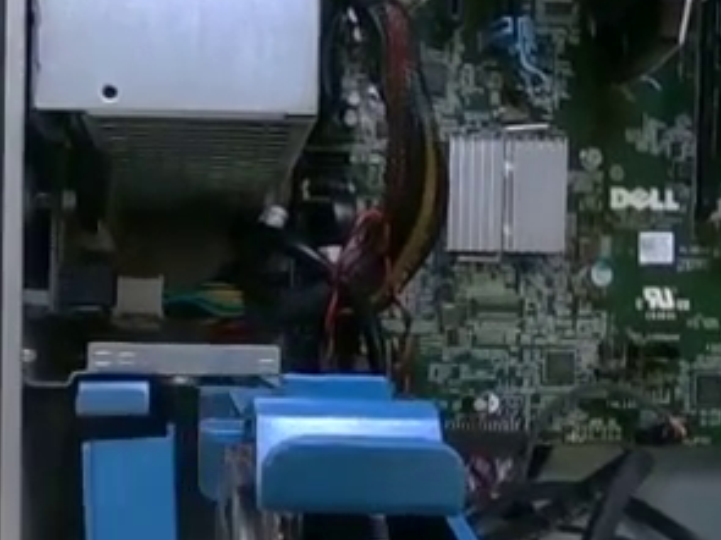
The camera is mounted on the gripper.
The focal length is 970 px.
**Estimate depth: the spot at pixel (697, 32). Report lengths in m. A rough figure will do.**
0.40 meters, roughly.

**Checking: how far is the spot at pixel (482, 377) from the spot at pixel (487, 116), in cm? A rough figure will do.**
Just about 10 centimeters.

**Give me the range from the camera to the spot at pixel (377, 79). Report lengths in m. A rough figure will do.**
Estimated at 0.31 meters.

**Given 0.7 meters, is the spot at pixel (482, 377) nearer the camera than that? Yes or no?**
Yes

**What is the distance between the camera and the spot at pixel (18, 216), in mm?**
About 201 millimeters.

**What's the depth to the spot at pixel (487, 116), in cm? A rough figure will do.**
Estimated at 38 centimeters.

